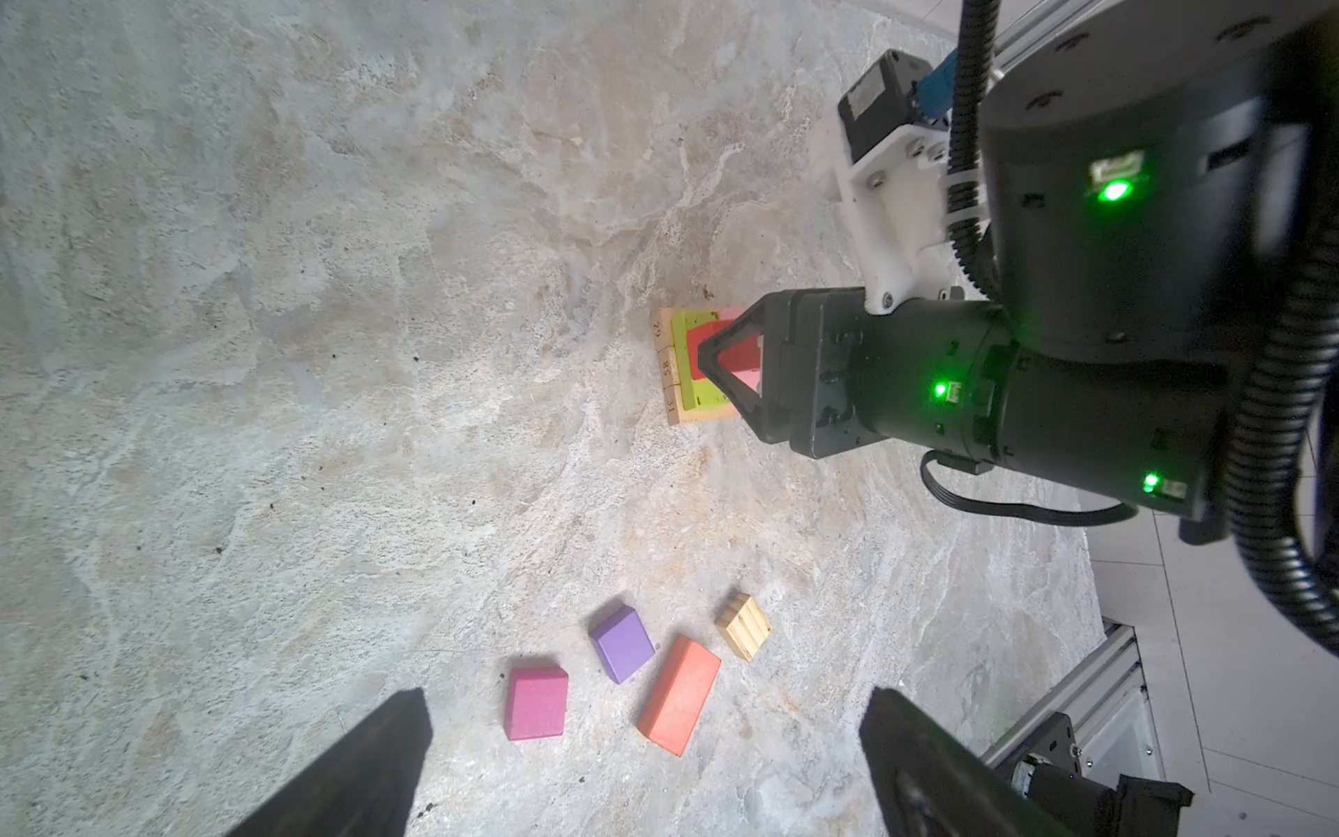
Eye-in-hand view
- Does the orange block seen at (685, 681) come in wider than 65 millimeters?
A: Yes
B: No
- B
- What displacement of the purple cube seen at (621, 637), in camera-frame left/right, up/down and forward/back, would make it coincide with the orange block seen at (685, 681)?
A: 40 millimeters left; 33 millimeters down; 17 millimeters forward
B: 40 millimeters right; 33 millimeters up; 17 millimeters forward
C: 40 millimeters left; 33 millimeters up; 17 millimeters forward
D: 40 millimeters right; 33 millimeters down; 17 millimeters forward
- D
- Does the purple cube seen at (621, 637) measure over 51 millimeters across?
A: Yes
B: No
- B
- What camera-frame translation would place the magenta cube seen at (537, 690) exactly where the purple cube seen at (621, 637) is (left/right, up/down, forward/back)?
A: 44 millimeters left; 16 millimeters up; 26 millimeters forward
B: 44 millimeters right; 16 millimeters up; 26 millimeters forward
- B
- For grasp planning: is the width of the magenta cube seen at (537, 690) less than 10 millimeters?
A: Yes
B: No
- B
